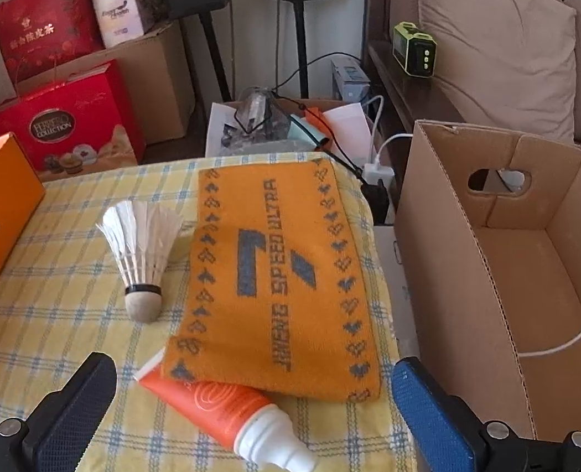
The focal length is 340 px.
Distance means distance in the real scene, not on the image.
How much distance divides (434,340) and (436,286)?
1.73 inches

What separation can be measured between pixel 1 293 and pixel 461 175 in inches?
19.42

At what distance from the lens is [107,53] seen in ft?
1.844

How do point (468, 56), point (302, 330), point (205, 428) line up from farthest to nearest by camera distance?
point (468, 56) → point (302, 330) → point (205, 428)

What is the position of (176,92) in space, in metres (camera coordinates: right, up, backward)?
(-0.251, 0.334, -0.700)

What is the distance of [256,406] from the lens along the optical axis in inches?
6.16

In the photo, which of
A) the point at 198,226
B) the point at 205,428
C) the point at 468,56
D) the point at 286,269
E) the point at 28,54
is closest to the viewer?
the point at 205,428

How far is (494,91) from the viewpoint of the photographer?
2.144 ft

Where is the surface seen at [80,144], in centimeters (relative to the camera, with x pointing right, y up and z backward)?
(-44.1, 20.6, -60.9)

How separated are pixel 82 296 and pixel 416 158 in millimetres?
322

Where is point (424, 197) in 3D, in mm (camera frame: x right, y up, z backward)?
(120, 35, -286)

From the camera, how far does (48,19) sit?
46.1 centimetres

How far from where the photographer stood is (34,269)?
0.862 feet

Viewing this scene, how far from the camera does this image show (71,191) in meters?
0.343

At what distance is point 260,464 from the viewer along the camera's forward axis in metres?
0.159

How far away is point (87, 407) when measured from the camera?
74 millimetres

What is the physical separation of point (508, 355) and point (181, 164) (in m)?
0.350

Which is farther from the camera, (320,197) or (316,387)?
(320,197)

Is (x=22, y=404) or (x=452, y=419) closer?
(x=452, y=419)

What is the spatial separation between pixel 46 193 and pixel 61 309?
0.201 metres

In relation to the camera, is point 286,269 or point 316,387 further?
point 286,269

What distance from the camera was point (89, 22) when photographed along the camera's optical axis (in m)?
0.522

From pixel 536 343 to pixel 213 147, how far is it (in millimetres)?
609
